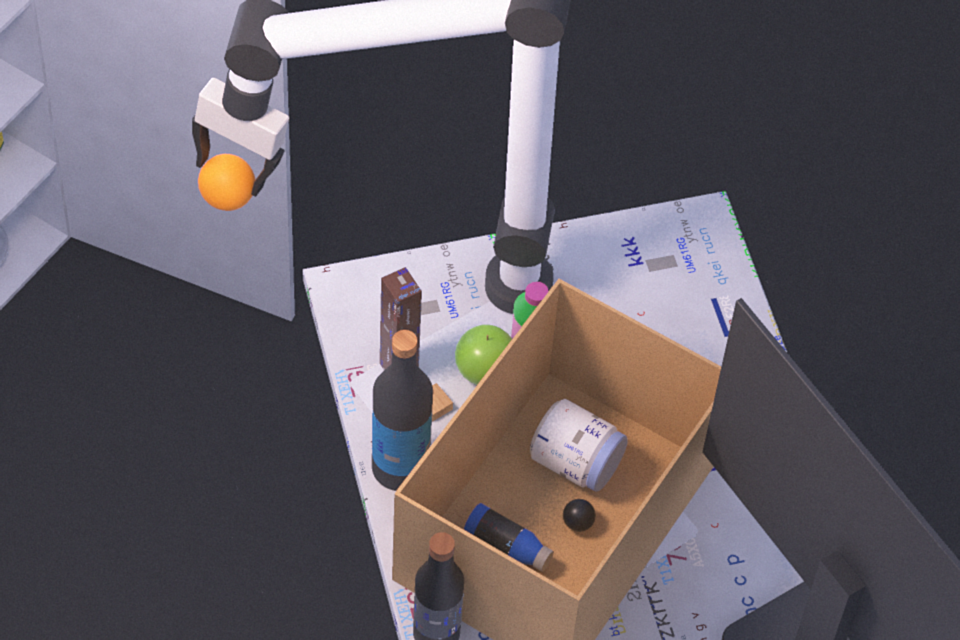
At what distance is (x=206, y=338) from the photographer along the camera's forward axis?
15.005 feet

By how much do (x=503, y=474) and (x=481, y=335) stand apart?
0.187 metres

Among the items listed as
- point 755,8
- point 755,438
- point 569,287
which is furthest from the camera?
point 755,8

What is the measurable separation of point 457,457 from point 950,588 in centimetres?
71.3

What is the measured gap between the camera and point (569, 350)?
3393 millimetres

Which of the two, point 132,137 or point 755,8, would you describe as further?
point 755,8

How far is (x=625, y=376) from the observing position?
336.1cm

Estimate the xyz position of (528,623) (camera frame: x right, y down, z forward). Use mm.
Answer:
(59, 371, 3155)

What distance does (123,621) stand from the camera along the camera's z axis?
425.8cm

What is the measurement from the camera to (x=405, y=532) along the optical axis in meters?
3.164

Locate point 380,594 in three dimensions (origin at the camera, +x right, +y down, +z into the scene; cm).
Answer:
(-16.6, 45.8, 430.6)

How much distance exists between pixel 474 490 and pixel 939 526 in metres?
1.334

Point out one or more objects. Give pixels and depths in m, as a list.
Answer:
- ball (579, 515): 3.301 m

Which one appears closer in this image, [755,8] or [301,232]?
[301,232]

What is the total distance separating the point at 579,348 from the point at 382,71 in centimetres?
166.5

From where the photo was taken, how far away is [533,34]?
3.040m

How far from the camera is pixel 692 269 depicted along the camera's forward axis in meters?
3.575

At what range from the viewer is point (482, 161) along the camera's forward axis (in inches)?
189.68
